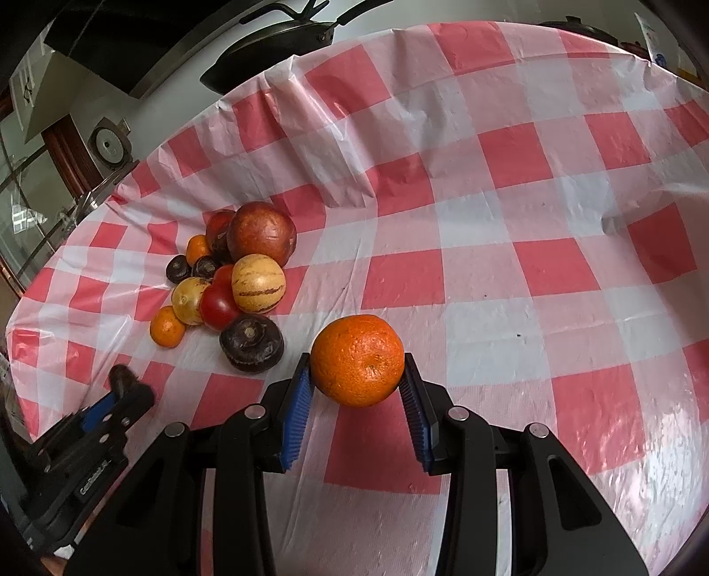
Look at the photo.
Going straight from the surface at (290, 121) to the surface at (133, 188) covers 29 centimetres.
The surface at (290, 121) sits 20 centimetres from the camera.
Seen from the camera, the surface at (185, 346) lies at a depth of 22 centimetres.
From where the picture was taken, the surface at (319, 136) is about 21 centimetres away.
